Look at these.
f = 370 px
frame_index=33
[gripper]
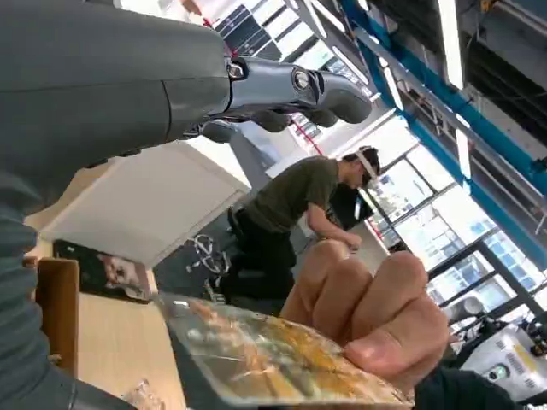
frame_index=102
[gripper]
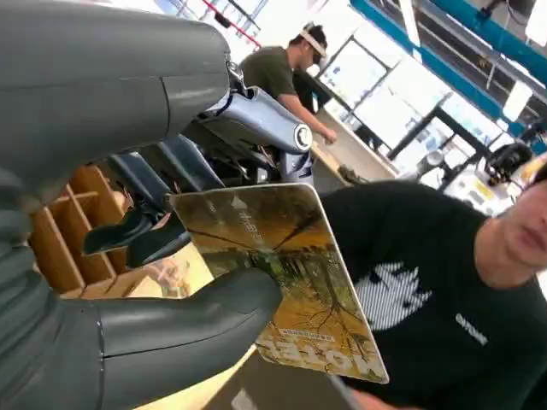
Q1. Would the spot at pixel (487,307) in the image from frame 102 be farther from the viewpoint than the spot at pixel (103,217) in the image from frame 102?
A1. Yes

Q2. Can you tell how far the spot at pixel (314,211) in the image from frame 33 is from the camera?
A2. 205 cm

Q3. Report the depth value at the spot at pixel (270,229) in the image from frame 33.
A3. 212 cm

